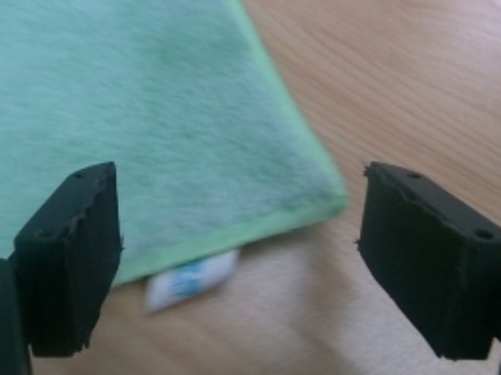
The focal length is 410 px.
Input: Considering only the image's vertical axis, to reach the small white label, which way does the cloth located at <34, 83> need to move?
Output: Down
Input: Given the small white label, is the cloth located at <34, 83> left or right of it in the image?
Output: Left
